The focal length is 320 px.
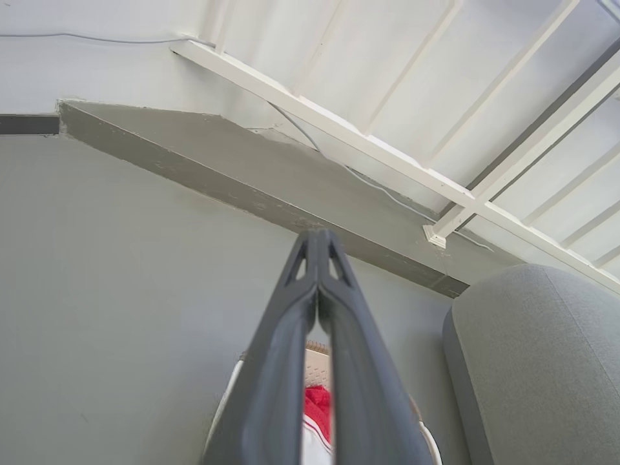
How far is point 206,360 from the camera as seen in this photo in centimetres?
49.4

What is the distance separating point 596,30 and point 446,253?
684 millimetres

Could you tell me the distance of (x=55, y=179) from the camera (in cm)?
55.5

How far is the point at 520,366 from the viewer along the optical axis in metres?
0.529

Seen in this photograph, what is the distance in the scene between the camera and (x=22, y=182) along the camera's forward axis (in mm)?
521

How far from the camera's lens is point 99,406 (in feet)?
1.278

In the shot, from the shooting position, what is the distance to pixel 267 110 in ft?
2.945

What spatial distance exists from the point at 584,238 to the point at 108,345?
1280 millimetres

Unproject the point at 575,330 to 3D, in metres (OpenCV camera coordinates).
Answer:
(0.429, 0.159, 0.502)

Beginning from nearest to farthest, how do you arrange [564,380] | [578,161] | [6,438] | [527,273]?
[6,438] < [564,380] < [527,273] < [578,161]

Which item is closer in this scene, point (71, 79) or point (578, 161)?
point (71, 79)

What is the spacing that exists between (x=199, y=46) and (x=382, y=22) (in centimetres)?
42.4

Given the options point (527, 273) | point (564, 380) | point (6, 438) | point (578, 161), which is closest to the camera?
point (6, 438)

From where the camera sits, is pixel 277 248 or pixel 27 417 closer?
pixel 27 417

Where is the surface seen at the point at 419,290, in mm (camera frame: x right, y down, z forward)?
(307, 162, 895)

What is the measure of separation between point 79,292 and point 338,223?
0.538m

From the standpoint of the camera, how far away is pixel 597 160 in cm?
81.2

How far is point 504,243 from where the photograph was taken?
3.964ft

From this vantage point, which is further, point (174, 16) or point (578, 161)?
point (578, 161)

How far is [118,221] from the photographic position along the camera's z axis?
0.569 m

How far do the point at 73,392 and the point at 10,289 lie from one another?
17.6cm

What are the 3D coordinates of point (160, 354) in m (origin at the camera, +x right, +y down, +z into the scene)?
(-0.224, 0.182, 0.466)

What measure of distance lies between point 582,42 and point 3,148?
1327mm
